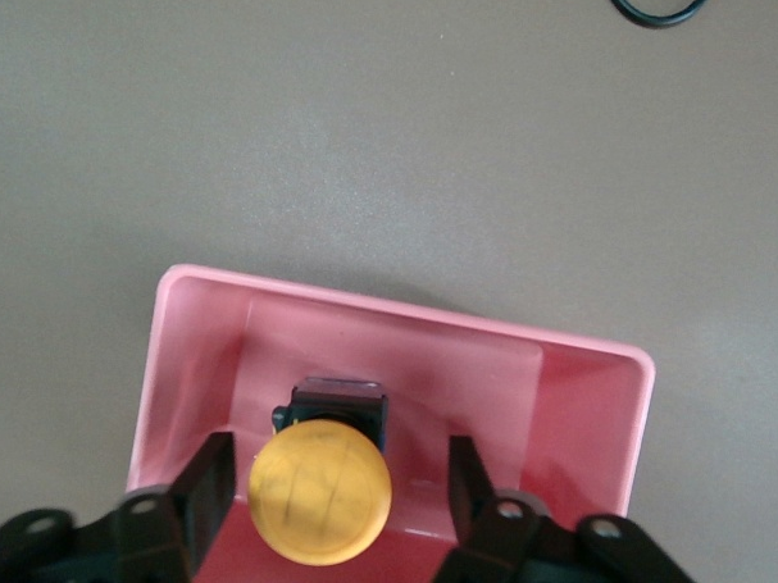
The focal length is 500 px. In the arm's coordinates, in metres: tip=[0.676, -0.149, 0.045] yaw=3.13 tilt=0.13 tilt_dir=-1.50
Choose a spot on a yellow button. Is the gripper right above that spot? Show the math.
Yellow button: at (321, 493)
Spot straight below the gripper: (344, 457)
Error right in the picture ~ -0.004 m
Error up in the picture ~ 0.002 m
Picture right, in the arm's axes = (cos(yaw), sin(yaw)) = (cos(3.13), sin(3.13)) = (-1.000, 0.012)
Picture up, in the arm's axes = (-sin(yaw), cos(yaw)) = (-0.012, -1.000)
Move = error right * picture right + error up * picture up = -0.004 * (-1.000, 0.012) + 0.002 * (-0.012, -1.000) = (0.004, -0.002) m
Goal = tip + move = (0.676, -0.149) + (0.004, -0.002) = (0.680, -0.151) m
Distance to move = sqrt(0.004**2 + (-0.002)**2) = 0.004 m
Lined up (within 0.02 m)? 0.004 < 0.02, so yes
